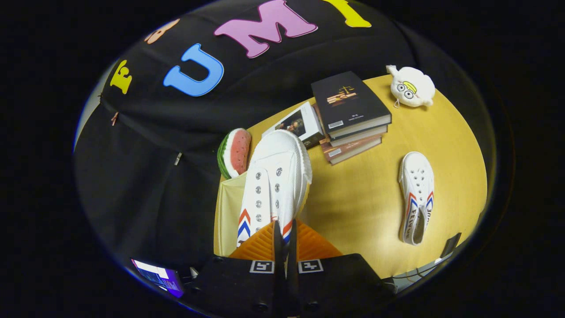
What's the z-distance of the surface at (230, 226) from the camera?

35.2cm

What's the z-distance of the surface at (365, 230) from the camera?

28.1cm

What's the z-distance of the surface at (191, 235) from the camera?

77.2cm

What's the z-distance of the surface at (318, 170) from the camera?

44.2cm

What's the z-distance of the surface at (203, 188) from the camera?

101.4cm

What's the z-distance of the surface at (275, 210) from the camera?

13.7cm

